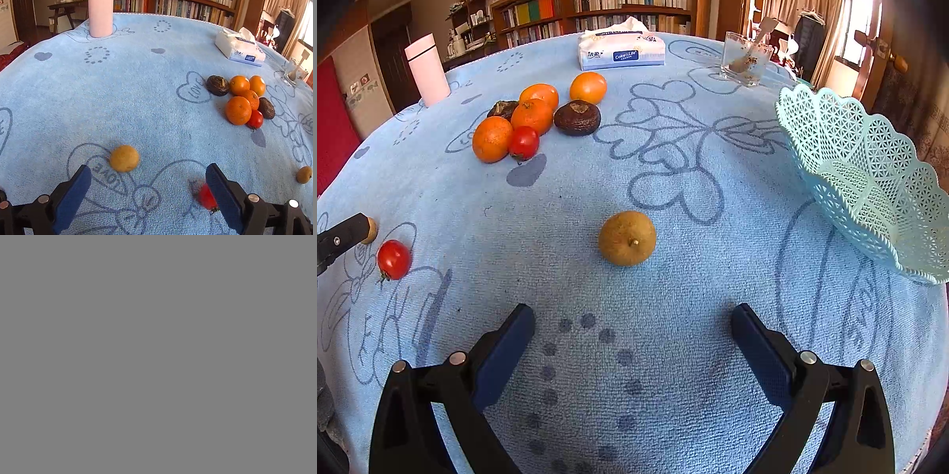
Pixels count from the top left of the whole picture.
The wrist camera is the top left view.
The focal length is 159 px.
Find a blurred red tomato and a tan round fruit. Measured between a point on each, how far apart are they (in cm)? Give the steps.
Blurred red tomato: at (206, 196), depth ≈ 12.1 cm
Tan round fruit: at (124, 158), depth ≈ 13.7 cm
Gap across the image ≈ 7.9 cm
Depth gap = 13.7 - 12.1 = 1.6 cm
Total distance = √(gap across the image² + depth gap²) = √(7.9² + 1.6²) = 8.1 cm
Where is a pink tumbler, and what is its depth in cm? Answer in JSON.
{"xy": [100, 8], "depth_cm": 30.0}
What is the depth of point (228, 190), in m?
0.076
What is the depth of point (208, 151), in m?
0.171
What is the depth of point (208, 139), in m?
0.182
